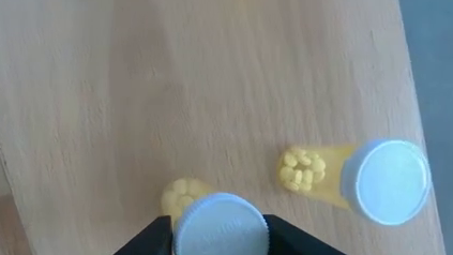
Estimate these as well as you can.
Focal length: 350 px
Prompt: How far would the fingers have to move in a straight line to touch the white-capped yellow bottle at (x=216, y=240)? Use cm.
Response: 1.4 cm.

